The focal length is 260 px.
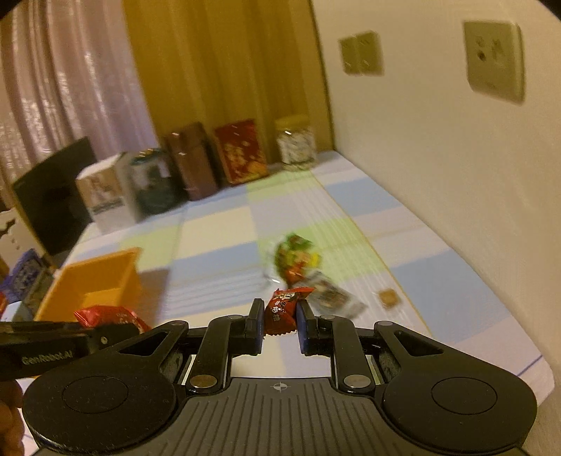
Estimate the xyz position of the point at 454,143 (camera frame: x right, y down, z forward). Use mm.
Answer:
(244, -138, 286)

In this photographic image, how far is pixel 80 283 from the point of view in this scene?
1.409ft

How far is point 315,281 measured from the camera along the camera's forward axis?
34.2 cm

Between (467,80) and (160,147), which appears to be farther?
(160,147)

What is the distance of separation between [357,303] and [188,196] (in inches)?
21.84

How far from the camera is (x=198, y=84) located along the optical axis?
0.592 meters

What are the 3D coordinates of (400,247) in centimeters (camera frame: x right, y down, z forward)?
(19.3, 0.7, 38.6)

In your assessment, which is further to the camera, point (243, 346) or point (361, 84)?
point (361, 84)

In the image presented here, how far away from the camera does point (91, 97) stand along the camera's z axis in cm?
112.2

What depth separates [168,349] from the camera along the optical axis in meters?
0.070

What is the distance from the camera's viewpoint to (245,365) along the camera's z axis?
11.21 inches

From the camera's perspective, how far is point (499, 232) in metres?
0.246

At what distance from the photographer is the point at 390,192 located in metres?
0.525

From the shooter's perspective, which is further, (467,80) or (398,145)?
(398,145)

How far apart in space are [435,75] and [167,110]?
0.648m

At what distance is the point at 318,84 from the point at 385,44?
343mm

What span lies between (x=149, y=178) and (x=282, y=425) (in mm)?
695

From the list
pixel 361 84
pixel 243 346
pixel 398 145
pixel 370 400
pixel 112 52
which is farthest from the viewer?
pixel 112 52

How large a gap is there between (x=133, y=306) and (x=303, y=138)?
54.8cm

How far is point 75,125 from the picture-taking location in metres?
1.166

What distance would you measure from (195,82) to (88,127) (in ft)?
3.975

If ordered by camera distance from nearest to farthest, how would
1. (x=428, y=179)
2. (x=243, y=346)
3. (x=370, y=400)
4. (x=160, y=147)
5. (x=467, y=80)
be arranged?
(x=370, y=400)
(x=243, y=346)
(x=467, y=80)
(x=428, y=179)
(x=160, y=147)

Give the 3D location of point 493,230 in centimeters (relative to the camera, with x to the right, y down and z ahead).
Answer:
(27.9, -1.7, 25.6)
